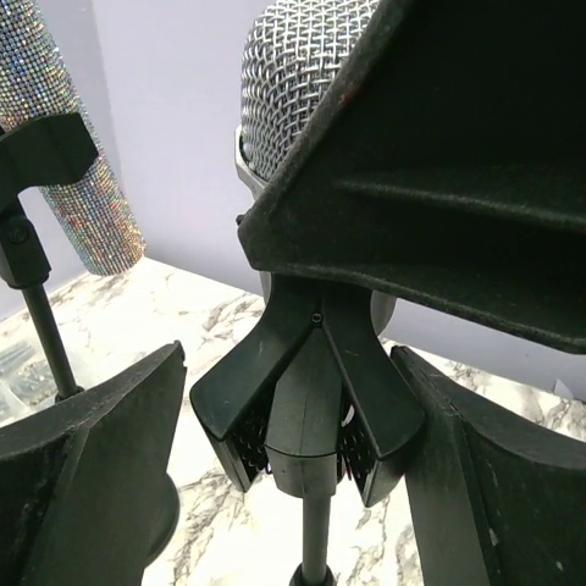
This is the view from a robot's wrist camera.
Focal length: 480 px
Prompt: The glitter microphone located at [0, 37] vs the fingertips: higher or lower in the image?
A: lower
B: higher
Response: B

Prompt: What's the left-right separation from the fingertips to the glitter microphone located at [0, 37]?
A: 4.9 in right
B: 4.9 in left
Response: B

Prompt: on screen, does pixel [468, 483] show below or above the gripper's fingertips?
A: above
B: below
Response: B

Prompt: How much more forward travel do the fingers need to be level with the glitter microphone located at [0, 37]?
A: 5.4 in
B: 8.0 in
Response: A

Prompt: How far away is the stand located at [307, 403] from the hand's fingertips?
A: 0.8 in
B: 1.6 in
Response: B

